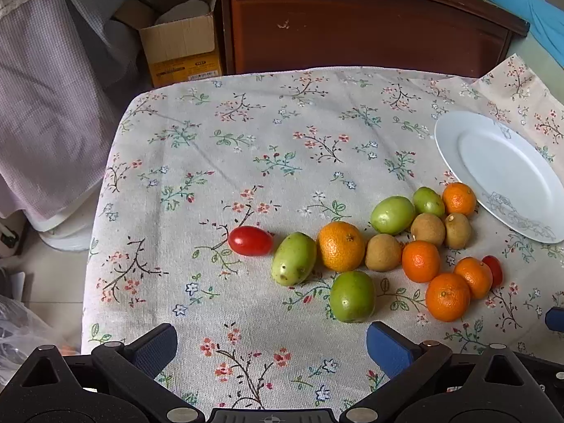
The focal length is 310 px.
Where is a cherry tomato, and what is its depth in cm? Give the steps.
Position in the image: (246, 240)
Endpoints: (227, 240), (272, 240)
Size in the image = 272 - 227 = 45 px
True size ~ 3.0 cm
Depth = focal length * true size / size in the image = 310 * 3.0 / 45 = 20.7 cm
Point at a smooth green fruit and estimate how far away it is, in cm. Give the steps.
Position in the image: (293, 260)
Endpoints: (279, 283), (309, 236)
Size in the image = sqrt((309 - 279)**2 + (283 - 236)**2) = 56 px
True size ~ 3.5 cm
Depth = focal length * true size / size in the image = 310 * 3.5 / 56 = 19.4 cm
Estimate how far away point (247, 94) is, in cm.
32.5
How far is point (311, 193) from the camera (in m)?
0.249
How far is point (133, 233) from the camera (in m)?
0.221
